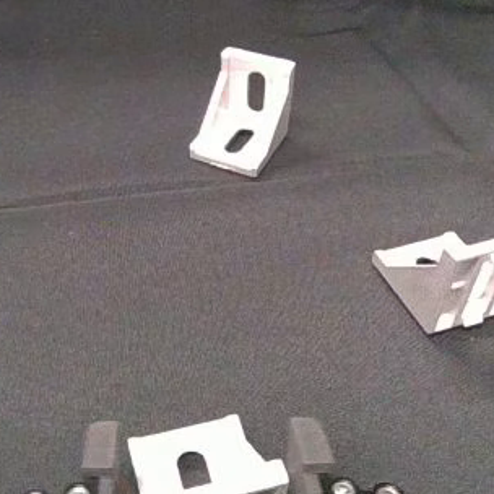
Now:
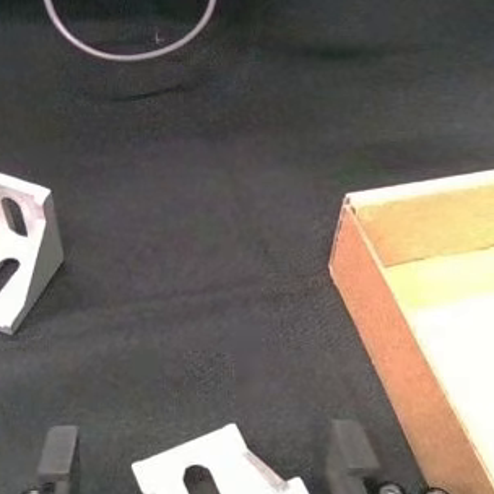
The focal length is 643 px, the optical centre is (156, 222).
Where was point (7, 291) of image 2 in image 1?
[248, 148]
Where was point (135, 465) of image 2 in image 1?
[379, 252]
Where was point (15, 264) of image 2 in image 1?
[249, 132]
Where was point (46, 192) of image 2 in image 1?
[292, 65]
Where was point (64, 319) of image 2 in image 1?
[294, 170]
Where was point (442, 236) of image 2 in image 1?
out of view
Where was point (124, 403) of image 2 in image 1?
[355, 223]
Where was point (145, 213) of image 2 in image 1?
[346, 108]
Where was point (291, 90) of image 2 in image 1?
[455, 33]
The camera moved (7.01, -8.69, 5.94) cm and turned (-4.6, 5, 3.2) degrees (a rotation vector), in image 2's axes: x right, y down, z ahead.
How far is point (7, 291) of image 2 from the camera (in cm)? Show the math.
Match in image 1: (248, 148)
Lens distortion: small
Corrected for the turn = (248, 148) rotated by (4.6, -5, -3.2) degrees = (186, 92)
Parallax in y = 92 - 291 = -199 px
Pixels from centre = 92 - 222 = -130 px
Depth = (focal length * move down - pixels from centre * move ahead) / parallax = (643 * (-8.69) - (-130) * 5.94) / (-199) = (-5587.67 - (-772.2)) / (-199) = -4815.47 / (-199) = 24.2 cm
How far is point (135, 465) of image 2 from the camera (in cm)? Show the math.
Match in image 1: (379, 252)
Lens distortion: small
Corrected for the turn = (379, 252) rotated by (4.6, -5, -3.2) degrees = (318, 190)
Parallax in y = 190 - 465 = -275 px
Pixels from centre = 190 - 222 = -32 px
Depth = (focal length * move down - pixels from centre * move ahead) / parallax = (643 * (-8.69) - (-32) * 5.94) / (-275) = (-5587.67 - (-190.08)) / (-275) = -5397.59 / (-275) = 19.6 cm
